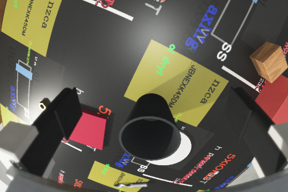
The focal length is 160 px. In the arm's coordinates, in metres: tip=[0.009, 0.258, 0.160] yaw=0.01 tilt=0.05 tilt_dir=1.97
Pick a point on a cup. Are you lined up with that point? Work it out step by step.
Cup: at (150, 131)
Going straight down, the gripper lands at: (155, 58)
Error right in the image ≈ -0.006 m
Error up in the image ≈ -0.108 m
Image right, in the arm's axes = (cos(yaw), sin(yaw)) = (cos(0.01), sin(0.01)) = (1.000, 0.010)
Image up, in the arm's axes = (-sin(yaw), cos(yaw)) = (-0.010, 1.000)
Move = error right · image right + error up · image up = -0.006 · (1.000, 0.010) + (-0.108) · (-0.010, 1.000) = (-0.005, -0.108) m
New position = tip + move = (0.009, 0.258) + (-0.005, -0.108) = (0.004, 0.150) m
Distance to move = √((-0.005)² + (-0.108)²) = 0.108 m
Lined up (within 0.02 m)? 0.108 ≥ 0.02, so no
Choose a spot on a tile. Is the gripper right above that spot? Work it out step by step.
Tile: at (90, 129)
Going straight down, the gripper lands at: (155, 58)
Error right in the image ≈ -0.115 m
Error up in the image ≈ -0.128 m
Image right, in the arm's axes = (cos(yaw), sin(yaw)) = (cos(0.01), sin(0.01)) = (1.000, 0.010)
Image up, in the arm's axes = (-sin(yaw), cos(yaw)) = (-0.010, 1.000)
Move = error right · image right + error up · image up = -0.115 · (1.000, 0.010) + (-0.128) · (-0.010, 1.000) = (-0.114, -0.129) m
New position = tip + move = (0.009, 0.258) + (-0.114, -0.129) = (-0.105, 0.129) m
Distance to move = √((-0.114)² + (-0.129)²) = 0.172 m
Lined up (within 0.02 m)? 0.172 ≥ 0.02, so no
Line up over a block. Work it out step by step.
Block: at (269, 61)
Going straight down, the gripper lands at: (155, 58)
Error right in the image ≈ 0.159 m
Error up in the image ≈ 0.011 m
Image right, in the arm's axes = (cos(yaw), sin(yaw)) = (cos(0.01), sin(0.01)) = (1.000, 0.010)
Image up, in the arm's axes = (-sin(yaw), cos(yaw)) = (-0.010, 1.000)
Move = error right · image right + error up · image up = 0.159 · (1.000, 0.010) + 0.011 · (-0.010, 1.000) = (0.159, 0.013) m
New position = tip + move = (0.009, 0.258) + (0.159, 0.013) = (0.168, 0.271) m
Distance to move = √(0.159² + 0.013²) = 0.160 m
Already lined up (within 0.02 m)? 0.160 ≥ 0.02, so no
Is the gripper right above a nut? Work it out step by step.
Nut: at (43, 105)
Going straight down, the gripper lands at: (155, 58)
Error right in the image ≈ -0.210 m
Error up in the image ≈ -0.084 m
Image right, in the arm's axes = (cos(yaw), sin(yaw)) = (cos(0.01), sin(0.01)) = (1.000, 0.010)
Image up, in the arm's axes = (-sin(yaw), cos(yaw)) = (-0.010, 1.000)
Move = error right · image right + error up · image up = -0.210 · (1.000, 0.010) + (-0.084) · (-0.010, 1.000) = (-0.209, -0.086) m
New position = tip + move = (0.009, 0.258) + (-0.209, -0.086) = (-0.200, 0.172) m
Distance to move = √((-0.209)² + (-0.086)²) = 0.226 m
Lined up (within 0.02 m)? 0.226 ≥ 0.02, so no
